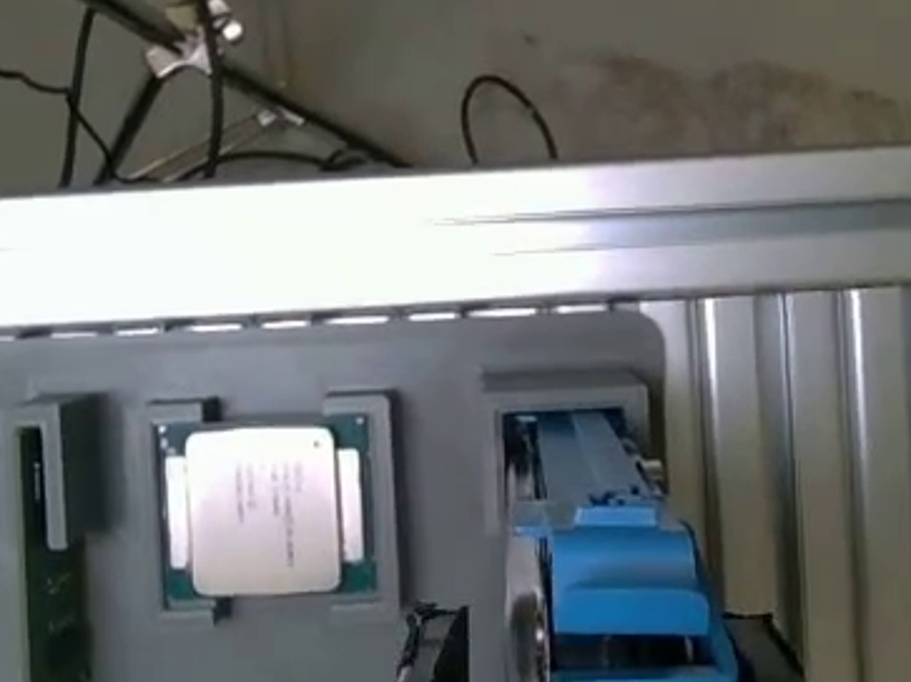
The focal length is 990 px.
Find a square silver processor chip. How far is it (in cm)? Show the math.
Position in the image: (259, 482)
Endpoints: (259, 426), (266, 592)
Apparent size = sqrt((266 - 259)^2 + (592 - 426)^2) = 166 px
Actual size ≈ 4.2 cm
Depth = focal length * actual size / apparent size = 990 * 4.2 / 166 = 25.0 cm
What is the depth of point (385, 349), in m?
0.26
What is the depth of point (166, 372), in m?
0.26
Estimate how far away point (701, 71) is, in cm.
110.7
